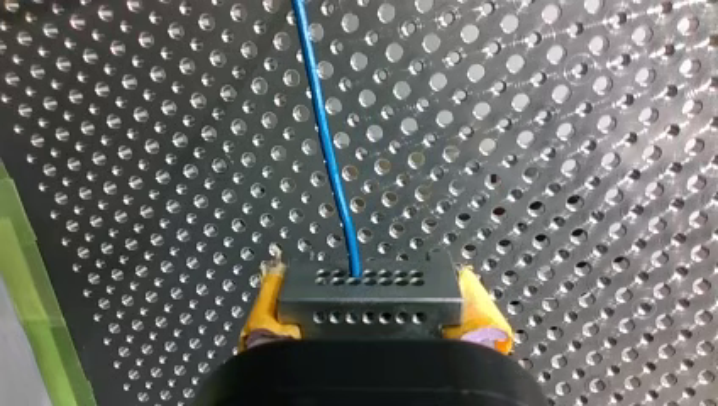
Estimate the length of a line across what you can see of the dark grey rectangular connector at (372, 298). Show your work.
Actual size ≈ 4.0 cm
Endpoints: (277, 304), (460, 294)
Size in the image = √((460 − 277)² + (304 − 294)²) = 183 px
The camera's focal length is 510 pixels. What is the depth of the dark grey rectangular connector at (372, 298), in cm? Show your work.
Depth = focal length × actual size ÷ size in the image = 510 × 4.0 ÷ 183 = 11.1 cm
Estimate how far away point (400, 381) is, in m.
0.08
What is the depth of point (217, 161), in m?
0.32
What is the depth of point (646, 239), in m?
0.28
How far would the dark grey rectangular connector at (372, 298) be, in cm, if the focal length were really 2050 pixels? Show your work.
Depth = focal length × actual size ÷ size in the image = 2050 × 4.0 ÷ 183 = 44.8 cm
